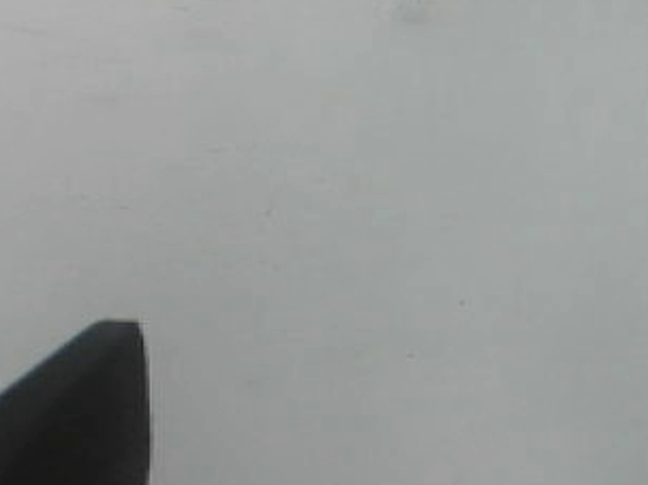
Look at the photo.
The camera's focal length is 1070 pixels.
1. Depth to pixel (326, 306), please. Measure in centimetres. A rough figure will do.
41
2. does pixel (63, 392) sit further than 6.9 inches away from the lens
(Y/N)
N
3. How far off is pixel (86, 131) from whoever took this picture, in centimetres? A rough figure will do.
47
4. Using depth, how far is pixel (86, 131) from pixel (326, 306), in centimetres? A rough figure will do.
14
